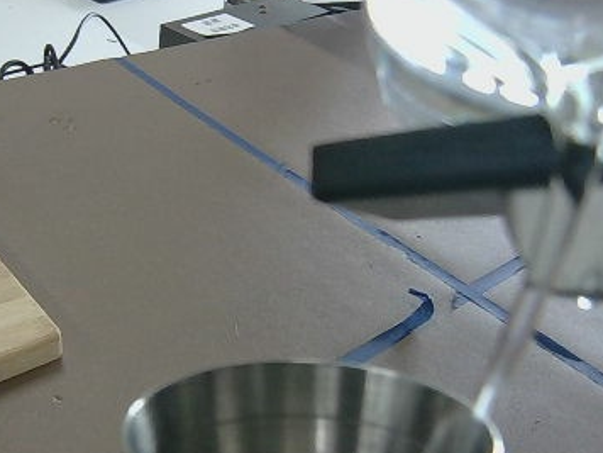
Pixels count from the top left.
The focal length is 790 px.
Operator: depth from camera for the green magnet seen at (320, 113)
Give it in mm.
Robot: I can't see the green magnet here.
Operator: Please estimate how far the brown desk seen at (175, 229) lies from point (109, 387). Give it in mm.
Robot: 147 mm.
Operator: Tell me the distance from the viewpoint to point (51, 189). Give it in mm.
Robot: 521 mm.
Operator: Camera distance of point (437, 350)? Give it in mm.
Robot: 451 mm.
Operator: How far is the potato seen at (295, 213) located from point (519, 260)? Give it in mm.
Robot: I don't see a potato.
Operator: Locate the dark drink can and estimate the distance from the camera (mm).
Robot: The camera can't see the dark drink can from here.
